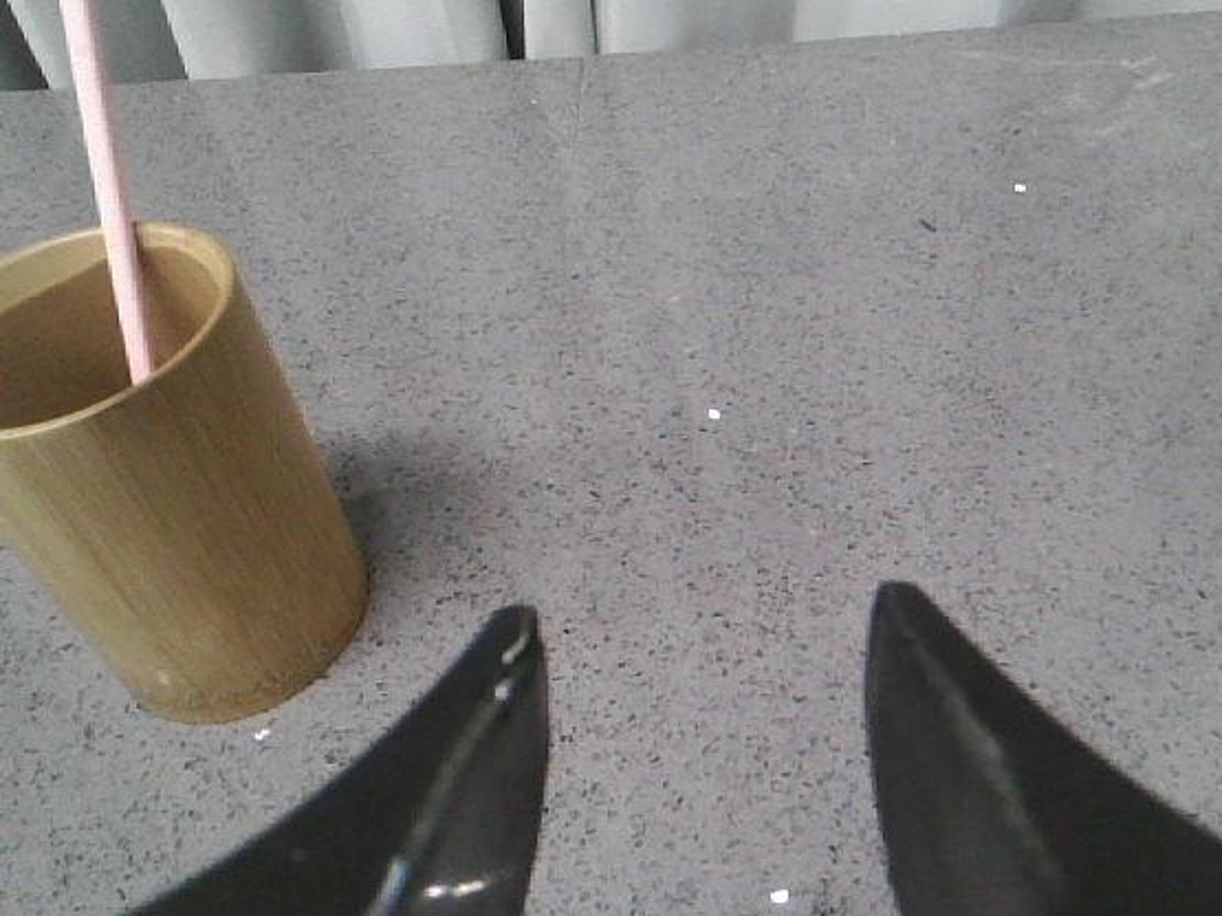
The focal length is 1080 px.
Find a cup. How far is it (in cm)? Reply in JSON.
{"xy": [168, 503], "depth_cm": 26.6}
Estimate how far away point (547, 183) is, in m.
0.536
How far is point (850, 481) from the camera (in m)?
0.386
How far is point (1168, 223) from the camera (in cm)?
48.7
